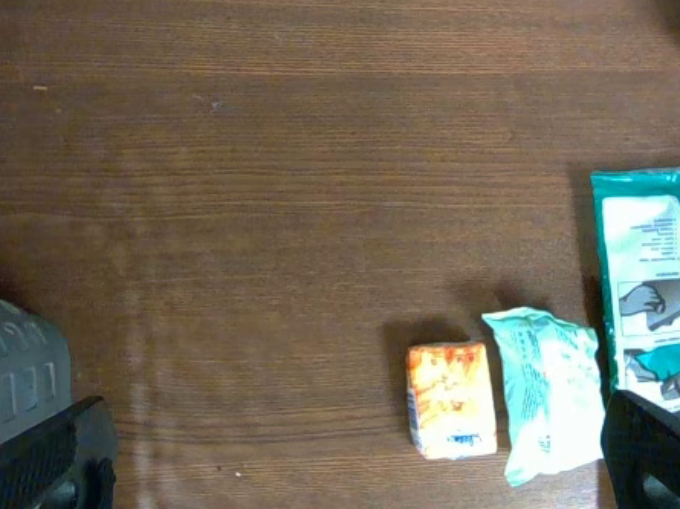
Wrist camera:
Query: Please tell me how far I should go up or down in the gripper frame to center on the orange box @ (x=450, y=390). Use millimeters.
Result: The gripper's vertical error to the orange box @ (x=450, y=390), expressed in its own frame, is 162 millimeters down.
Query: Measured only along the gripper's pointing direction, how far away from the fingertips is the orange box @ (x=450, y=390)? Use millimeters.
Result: Close to 188 millimeters.
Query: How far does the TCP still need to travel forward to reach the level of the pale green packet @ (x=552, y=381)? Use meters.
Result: Something like 0.179 meters.
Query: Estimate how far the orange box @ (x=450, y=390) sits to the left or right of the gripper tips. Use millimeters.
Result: Roughly 60 millimeters right for the orange box @ (x=450, y=390).
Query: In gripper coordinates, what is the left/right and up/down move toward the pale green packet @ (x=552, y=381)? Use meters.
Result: The alignment correction needed for the pale green packet @ (x=552, y=381) in the tool frame is 0.123 meters right and 0.147 meters down.
